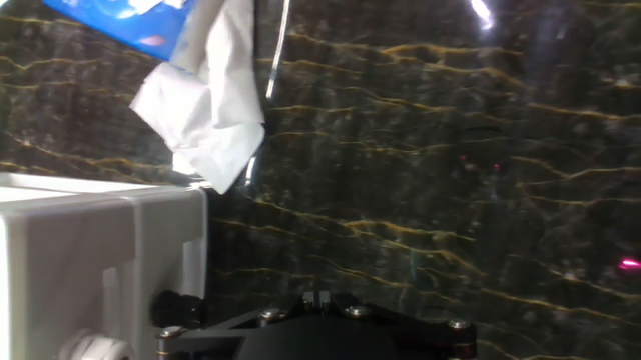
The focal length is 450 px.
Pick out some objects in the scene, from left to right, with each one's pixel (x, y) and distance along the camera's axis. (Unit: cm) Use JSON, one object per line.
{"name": "white plastic container", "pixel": [80, 259], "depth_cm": 26.5}
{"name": "blue plastic package", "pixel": [165, 32], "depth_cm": 36.8}
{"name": "white tissue", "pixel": [213, 119], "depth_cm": 36.5}

